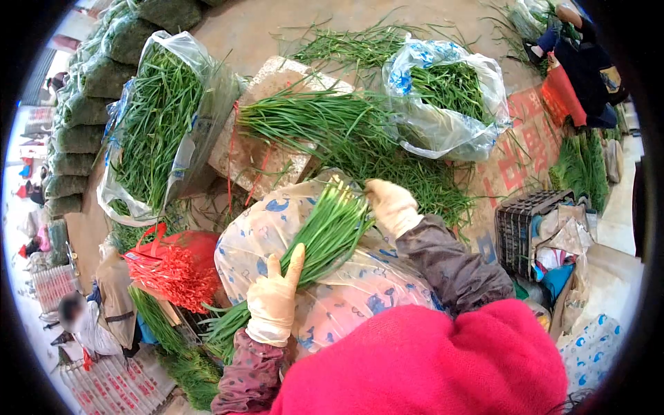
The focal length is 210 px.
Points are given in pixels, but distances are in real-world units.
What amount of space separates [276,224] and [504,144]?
44.18 inches

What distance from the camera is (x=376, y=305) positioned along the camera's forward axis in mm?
290

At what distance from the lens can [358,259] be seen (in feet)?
1.23

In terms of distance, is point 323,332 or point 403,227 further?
point 403,227

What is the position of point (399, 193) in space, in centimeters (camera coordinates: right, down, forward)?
(13.2, -3.0, 36.7)

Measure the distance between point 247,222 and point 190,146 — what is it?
25.0cm

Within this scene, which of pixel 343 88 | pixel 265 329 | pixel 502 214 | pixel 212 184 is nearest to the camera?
pixel 265 329

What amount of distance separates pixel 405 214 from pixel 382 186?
0.216ft

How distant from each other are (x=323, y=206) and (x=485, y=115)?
0.71 metres

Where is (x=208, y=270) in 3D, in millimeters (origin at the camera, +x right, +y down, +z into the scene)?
(-384, 199, 596)

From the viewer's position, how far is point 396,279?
0.32 m

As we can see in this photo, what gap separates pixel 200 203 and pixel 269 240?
2.477 ft

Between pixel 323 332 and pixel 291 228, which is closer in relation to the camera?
pixel 323 332

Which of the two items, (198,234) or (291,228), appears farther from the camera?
(198,234)

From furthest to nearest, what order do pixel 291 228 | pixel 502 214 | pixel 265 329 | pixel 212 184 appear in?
pixel 212 184, pixel 502 214, pixel 291 228, pixel 265 329

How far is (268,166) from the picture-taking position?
0.59 metres

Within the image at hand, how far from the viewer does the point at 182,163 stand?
1.436ft

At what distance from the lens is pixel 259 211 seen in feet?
1.44

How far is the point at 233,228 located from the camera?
44.5 cm

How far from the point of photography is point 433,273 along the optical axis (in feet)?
1.02

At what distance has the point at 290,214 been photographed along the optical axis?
0.43 metres

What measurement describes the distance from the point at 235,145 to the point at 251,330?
1.760 feet

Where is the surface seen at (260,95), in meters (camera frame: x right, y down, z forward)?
(-0.206, -0.361, 0.575)
